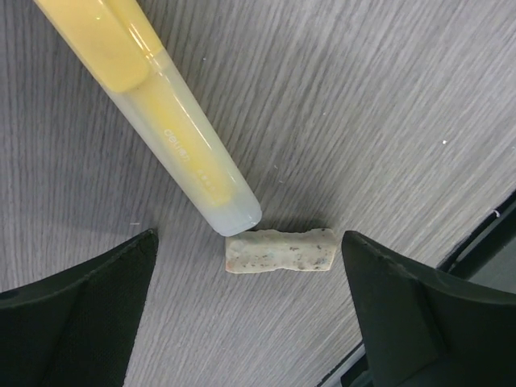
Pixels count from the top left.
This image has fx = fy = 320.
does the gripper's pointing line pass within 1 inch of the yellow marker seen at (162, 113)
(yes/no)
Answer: No
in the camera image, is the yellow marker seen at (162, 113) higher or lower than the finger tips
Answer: Higher
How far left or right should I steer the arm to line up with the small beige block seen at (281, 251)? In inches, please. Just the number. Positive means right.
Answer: +0.6
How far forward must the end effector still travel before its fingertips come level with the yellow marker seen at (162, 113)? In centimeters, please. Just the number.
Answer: 0.5
